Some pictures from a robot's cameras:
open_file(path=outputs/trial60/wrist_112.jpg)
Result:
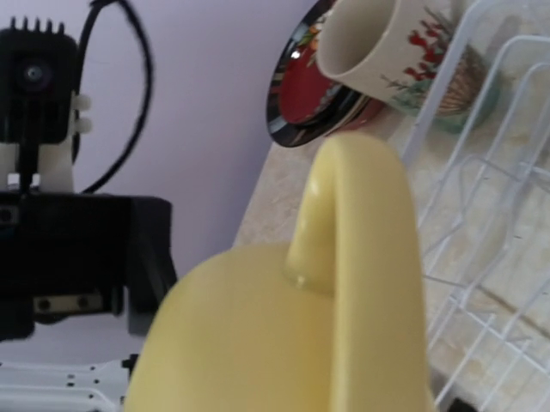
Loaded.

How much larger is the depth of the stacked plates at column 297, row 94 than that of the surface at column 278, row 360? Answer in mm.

Approximately 456 mm.

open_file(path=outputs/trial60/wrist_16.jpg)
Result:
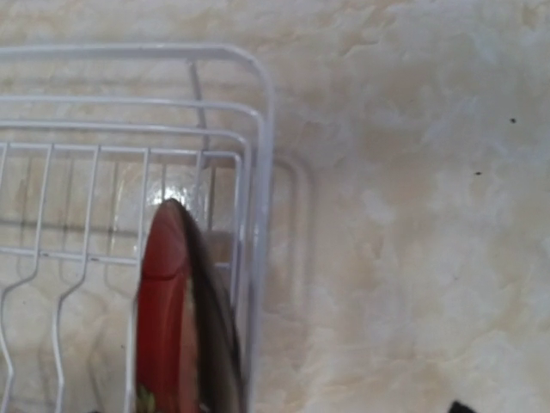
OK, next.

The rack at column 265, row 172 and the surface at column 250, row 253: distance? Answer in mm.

Approximately 49 mm.

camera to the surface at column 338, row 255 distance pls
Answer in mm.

Approximately 257 mm.

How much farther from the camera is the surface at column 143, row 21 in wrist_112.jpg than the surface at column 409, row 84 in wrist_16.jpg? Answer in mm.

327 mm.

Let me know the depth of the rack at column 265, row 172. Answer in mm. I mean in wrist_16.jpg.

Approximately 261 mm.

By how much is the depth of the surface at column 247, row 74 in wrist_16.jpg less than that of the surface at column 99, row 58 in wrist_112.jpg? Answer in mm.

317 mm.

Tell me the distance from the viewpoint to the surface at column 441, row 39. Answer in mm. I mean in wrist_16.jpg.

Approximately 274 mm.

